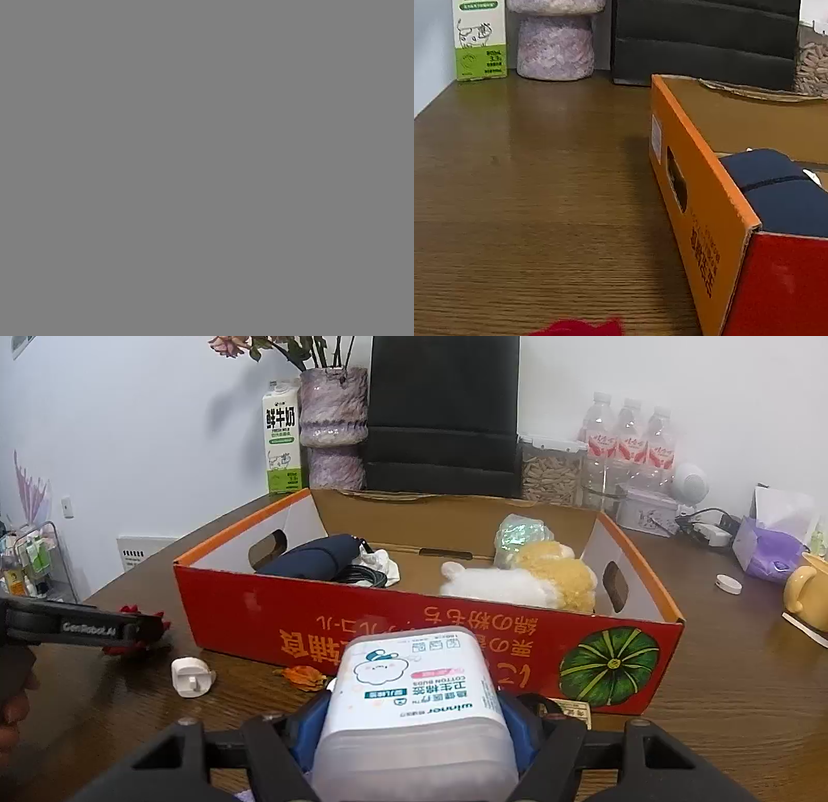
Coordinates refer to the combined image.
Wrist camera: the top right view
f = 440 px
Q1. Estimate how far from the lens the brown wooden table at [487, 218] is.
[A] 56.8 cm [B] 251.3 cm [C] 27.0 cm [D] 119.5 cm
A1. C

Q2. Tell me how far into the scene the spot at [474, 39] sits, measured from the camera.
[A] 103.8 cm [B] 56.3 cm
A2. B

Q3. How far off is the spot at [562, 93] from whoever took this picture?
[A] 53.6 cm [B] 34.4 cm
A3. A

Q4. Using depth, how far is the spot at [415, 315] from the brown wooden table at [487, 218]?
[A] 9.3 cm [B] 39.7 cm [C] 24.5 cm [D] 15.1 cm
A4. A

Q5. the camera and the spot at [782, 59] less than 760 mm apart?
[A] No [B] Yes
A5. B

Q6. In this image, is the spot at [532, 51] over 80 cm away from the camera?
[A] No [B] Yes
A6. A

